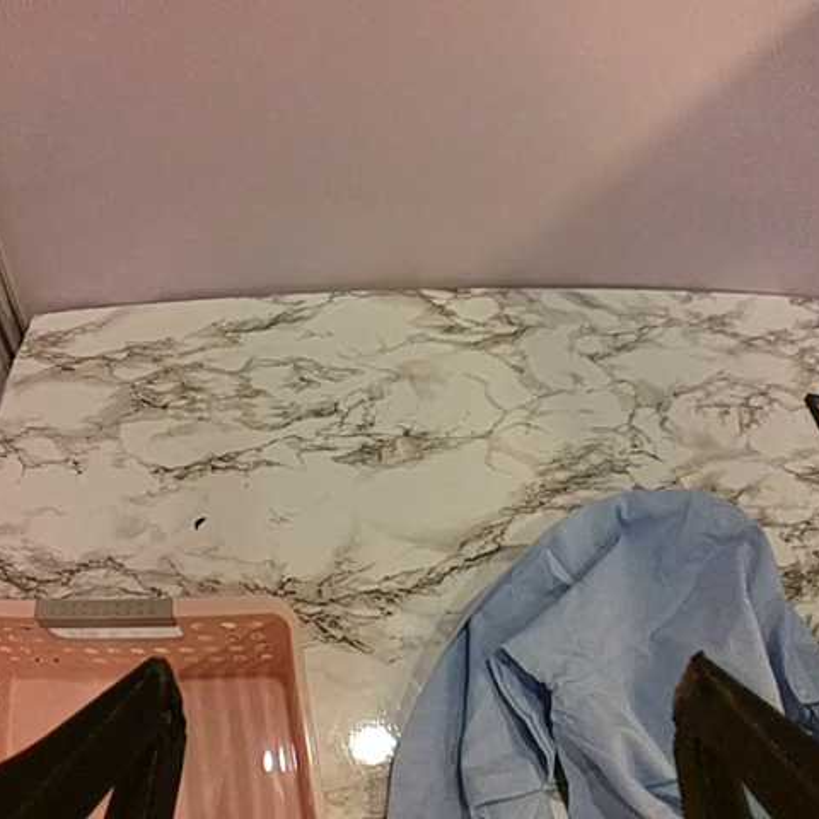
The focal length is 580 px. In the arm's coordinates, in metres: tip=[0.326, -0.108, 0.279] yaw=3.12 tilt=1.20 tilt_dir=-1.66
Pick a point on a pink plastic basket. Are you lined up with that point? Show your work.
Pink plastic basket: at (14, 666)
Going straight down, the gripper lands at: (356, 801)
Error right in the image: about -0.223 m
Error up in the image: about 0.044 m
Image right, in the arm's axes = (cos(yaw), sin(yaw)) = (cos(3.12), sin(3.12)) = (-1.000, 0.022)
Image up, in the arm's axes = (-sin(yaw), cos(yaw)) = (-0.022, -1.000)
Move = error right * image right + error up * image up = -0.223 * (-1.000, 0.022) + 0.044 * (-0.022, -1.000) = (0.222, -0.049) m
Target = tip + move = (0.326, -0.108) + (0.222, -0.049) = (0.548, -0.157) m
Length of the move = sqrt(0.222^2 + (-0.049)^2) = 0.227 m
Lined up (within 0.02 m)? 0.227 >= 0.02, so no
